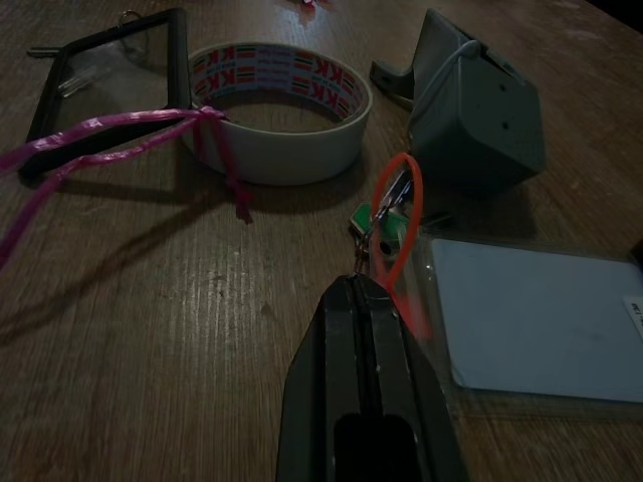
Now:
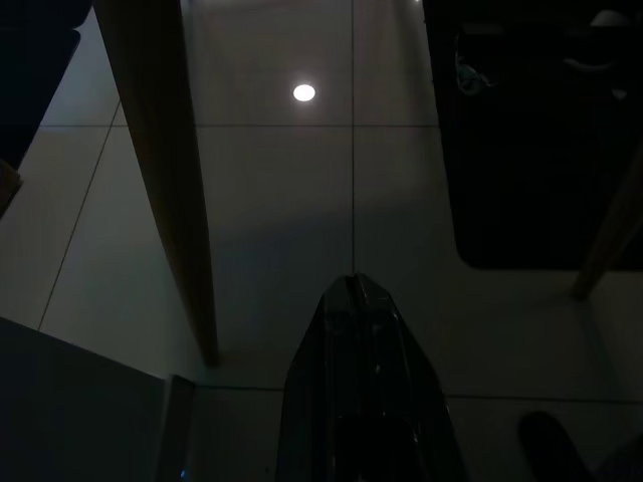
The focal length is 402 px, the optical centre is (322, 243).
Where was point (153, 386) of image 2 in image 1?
out of view
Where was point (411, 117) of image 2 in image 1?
hidden
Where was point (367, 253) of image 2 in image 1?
out of view
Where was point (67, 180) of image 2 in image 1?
out of view
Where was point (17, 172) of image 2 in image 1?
out of view
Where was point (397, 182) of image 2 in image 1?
hidden
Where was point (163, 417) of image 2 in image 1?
out of view
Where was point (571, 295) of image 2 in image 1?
out of view
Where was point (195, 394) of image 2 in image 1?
out of view
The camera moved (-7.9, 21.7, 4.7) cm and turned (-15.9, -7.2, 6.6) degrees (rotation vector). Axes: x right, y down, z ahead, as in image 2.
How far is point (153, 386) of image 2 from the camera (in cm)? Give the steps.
Same point in image 1: out of view, so can't triangulate
Depth by eye ≈ 56.1 cm
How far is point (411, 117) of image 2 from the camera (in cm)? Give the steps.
Same point in image 1: hidden, so can't triangulate
Depth by eye ≈ 93.5 cm
